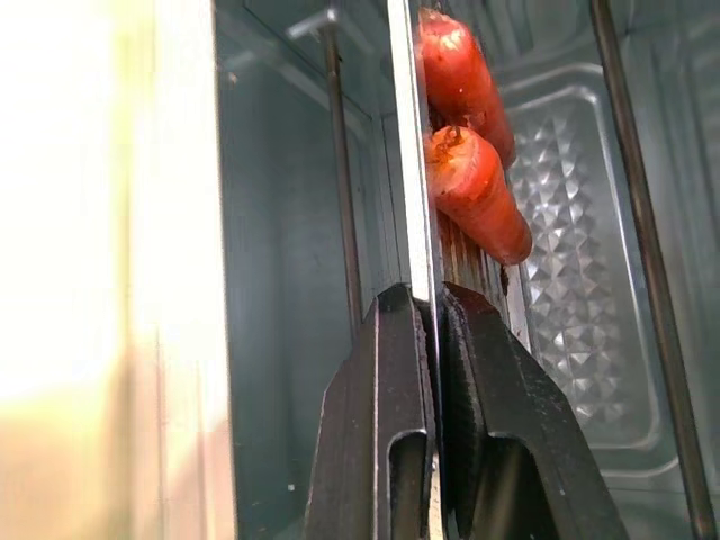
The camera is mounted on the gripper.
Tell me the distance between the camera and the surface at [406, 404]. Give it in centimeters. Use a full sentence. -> The surface at [406, 404] has a depth from the camera of 6.1 centimetres.
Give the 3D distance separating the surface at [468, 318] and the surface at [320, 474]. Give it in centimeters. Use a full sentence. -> Going straight from the surface at [468, 318] to the surface at [320, 474] covers 3.4 centimetres.
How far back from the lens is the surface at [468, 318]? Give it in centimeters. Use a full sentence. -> From the viewpoint of this photo, the surface at [468, 318] is 7.4 centimetres away.
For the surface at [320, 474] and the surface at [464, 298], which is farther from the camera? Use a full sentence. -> Comparing the surface at [320, 474] with the surface at [464, 298], the object at greater depth is the surface at [464, 298].
